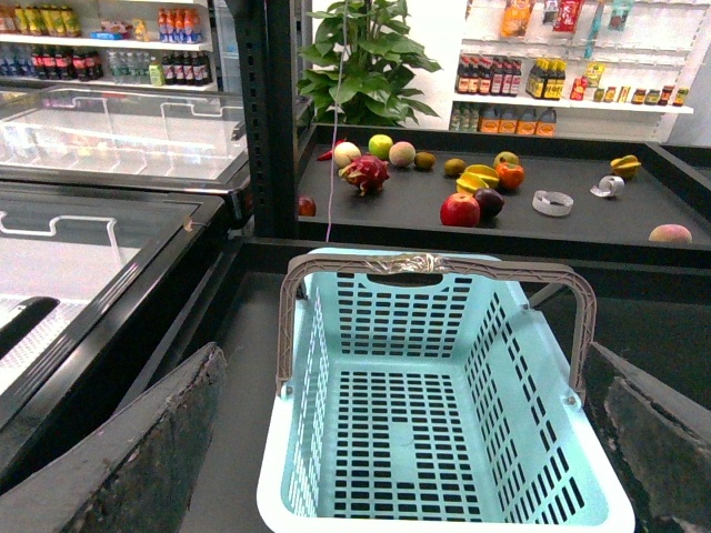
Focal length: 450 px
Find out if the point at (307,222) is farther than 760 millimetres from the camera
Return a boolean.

true

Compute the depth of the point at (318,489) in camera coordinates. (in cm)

roughly 53.5 centimetres

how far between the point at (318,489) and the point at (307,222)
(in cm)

roughly 58.2 centimetres

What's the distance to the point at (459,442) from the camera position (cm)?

roughly 59.6 centimetres

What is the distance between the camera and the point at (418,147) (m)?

roughly 1.581 metres

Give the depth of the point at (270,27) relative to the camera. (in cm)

roughly 72.3 centimetres

